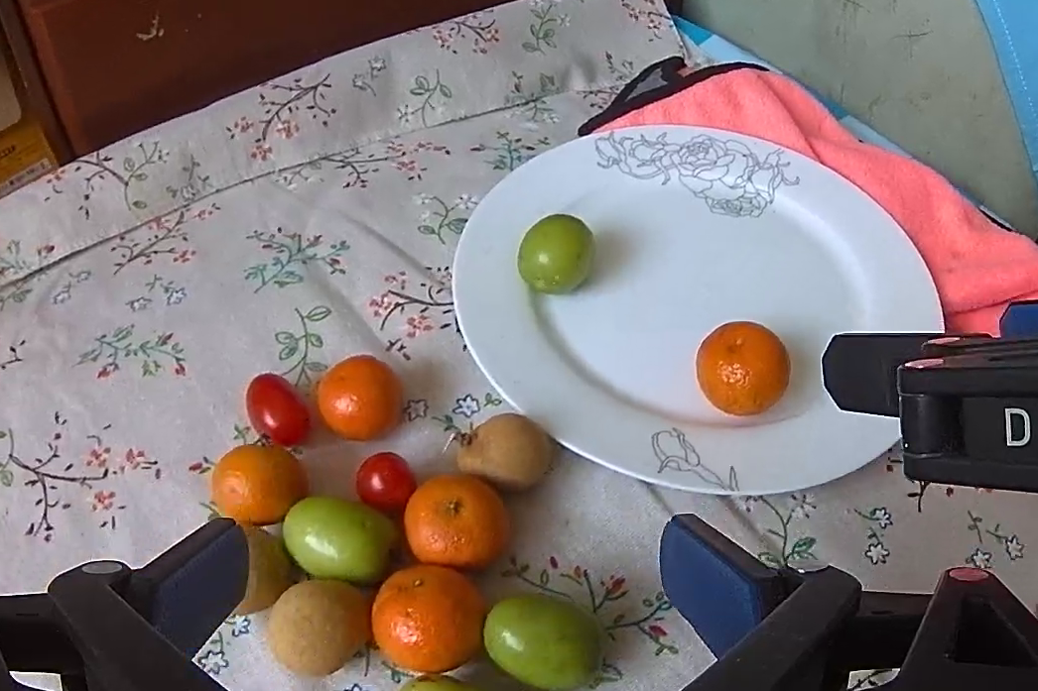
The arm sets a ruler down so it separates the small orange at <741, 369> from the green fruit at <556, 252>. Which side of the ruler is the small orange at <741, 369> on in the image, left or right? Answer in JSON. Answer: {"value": "right"}
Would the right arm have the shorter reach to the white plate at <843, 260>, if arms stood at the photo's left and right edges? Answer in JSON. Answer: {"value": "yes"}
